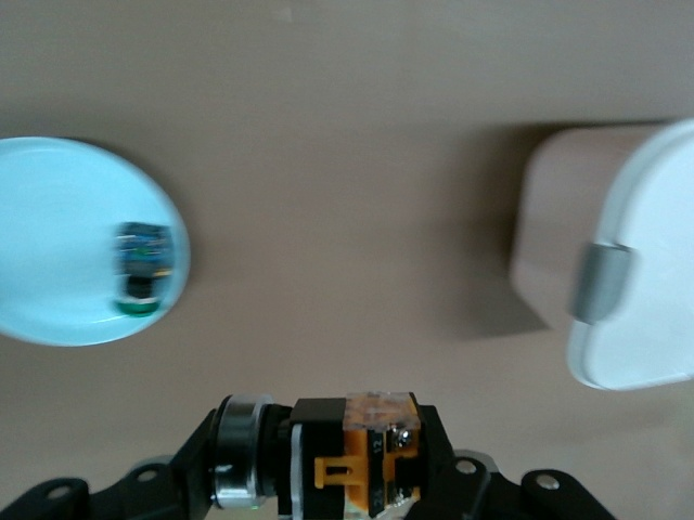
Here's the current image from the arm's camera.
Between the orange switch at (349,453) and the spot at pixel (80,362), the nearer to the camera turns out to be the orange switch at (349,453).
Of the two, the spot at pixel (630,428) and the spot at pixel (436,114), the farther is the spot at pixel (630,428).
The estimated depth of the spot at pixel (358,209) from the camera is 410mm.
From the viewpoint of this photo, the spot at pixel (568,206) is 347mm away.
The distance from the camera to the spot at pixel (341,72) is 355mm.
